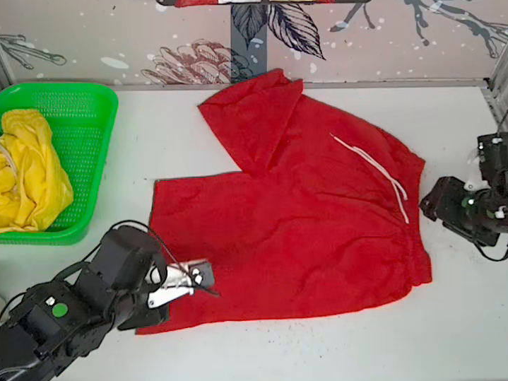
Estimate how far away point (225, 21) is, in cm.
115.4
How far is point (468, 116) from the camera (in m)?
1.179
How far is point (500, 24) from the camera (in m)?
1.153
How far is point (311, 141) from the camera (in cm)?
114.1
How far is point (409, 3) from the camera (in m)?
1.122
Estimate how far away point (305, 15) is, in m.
1.149
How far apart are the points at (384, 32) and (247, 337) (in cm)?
72.5
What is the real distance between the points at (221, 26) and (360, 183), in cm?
45.8
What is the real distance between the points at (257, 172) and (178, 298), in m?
0.408
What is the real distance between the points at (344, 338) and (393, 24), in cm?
68.5
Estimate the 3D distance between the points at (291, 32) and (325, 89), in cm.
16.1
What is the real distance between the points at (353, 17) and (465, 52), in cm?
29.5
